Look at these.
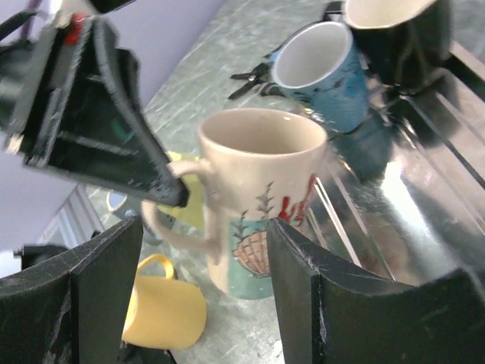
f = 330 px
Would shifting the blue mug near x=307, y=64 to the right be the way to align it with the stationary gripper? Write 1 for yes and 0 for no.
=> 0
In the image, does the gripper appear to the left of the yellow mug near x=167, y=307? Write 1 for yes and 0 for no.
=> 0
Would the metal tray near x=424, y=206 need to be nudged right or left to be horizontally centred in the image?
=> left
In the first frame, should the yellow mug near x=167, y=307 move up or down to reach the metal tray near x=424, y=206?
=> up
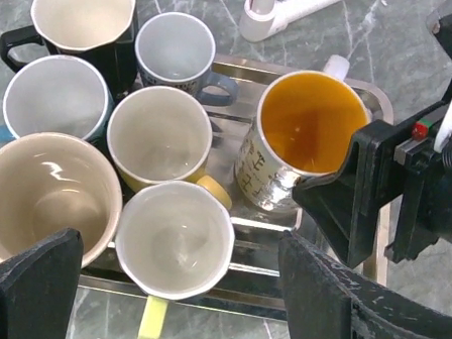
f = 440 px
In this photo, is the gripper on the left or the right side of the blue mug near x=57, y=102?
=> right
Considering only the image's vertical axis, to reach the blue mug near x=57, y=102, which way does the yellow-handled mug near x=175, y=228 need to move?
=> up
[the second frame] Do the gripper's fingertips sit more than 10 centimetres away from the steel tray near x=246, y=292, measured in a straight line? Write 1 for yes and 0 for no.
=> 1
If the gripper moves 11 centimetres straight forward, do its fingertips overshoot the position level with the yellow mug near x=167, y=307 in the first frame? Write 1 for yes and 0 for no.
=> 1
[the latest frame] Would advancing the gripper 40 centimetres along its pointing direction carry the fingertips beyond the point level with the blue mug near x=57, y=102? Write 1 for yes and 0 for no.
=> 1
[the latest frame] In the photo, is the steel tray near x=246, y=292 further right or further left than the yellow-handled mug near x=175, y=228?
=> right
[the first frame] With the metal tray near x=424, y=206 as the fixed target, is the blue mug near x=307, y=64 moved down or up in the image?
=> down
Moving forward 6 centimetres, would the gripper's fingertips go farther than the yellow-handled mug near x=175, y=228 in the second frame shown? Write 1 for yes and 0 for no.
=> 0
